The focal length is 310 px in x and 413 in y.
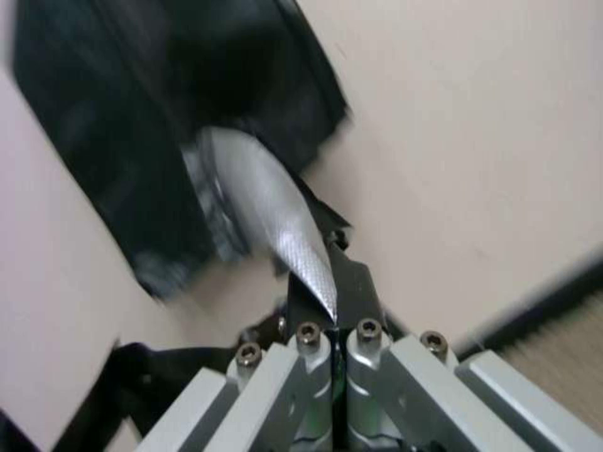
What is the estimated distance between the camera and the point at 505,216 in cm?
40.2

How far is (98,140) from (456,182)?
442mm

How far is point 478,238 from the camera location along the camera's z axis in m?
0.414

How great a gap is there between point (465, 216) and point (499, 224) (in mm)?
48

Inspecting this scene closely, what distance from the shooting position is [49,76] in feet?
1.074

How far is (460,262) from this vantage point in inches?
16.77

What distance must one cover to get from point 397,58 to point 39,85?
0.404 meters

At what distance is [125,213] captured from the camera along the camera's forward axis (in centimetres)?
37.0

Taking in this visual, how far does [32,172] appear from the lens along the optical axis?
1.357ft

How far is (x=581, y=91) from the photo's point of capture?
1.157 feet

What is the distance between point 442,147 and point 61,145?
0.458 meters

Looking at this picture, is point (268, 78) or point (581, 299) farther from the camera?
point (581, 299)

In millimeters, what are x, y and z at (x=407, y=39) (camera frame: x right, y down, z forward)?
(124, -164, 347)

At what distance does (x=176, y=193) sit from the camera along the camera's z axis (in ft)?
1.210

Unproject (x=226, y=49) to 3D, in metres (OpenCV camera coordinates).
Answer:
(-0.070, -0.126, 0.284)

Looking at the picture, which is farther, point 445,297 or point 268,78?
point 445,297
